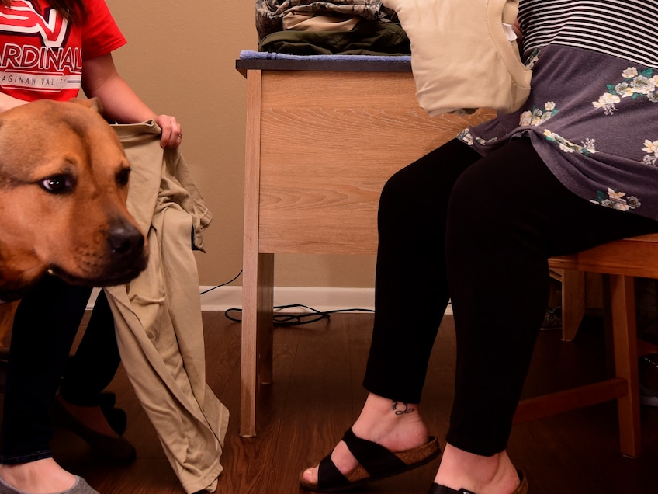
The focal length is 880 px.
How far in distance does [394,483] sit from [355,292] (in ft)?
6.90

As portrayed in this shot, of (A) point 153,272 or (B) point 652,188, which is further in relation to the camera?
(A) point 153,272

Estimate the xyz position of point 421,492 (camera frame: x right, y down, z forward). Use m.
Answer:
(0.17, 0.45, 1.65)

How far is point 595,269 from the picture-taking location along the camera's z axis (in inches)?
54.9

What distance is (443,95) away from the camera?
1430mm

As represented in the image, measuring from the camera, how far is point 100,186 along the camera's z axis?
3.75ft

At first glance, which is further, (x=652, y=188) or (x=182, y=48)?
(x=182, y=48)

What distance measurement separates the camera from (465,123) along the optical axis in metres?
1.87

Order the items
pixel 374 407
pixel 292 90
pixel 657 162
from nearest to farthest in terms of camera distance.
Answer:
1. pixel 657 162
2. pixel 374 407
3. pixel 292 90

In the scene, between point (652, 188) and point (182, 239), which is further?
point (182, 239)

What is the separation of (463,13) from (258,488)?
930 millimetres

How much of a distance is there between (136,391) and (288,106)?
69cm

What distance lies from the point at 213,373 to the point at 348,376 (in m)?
0.40

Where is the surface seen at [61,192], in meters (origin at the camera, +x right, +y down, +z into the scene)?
(-0.33, -0.07, 1.12)

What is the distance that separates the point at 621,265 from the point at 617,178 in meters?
0.17

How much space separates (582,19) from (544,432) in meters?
1.05

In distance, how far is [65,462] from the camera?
1.82 meters

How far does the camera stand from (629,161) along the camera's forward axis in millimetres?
1263

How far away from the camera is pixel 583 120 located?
130cm

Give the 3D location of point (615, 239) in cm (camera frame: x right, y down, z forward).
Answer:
(44, -1, 134)

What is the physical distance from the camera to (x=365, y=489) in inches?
65.5

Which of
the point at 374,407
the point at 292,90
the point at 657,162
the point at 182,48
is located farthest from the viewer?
the point at 182,48

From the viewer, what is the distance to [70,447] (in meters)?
1.93
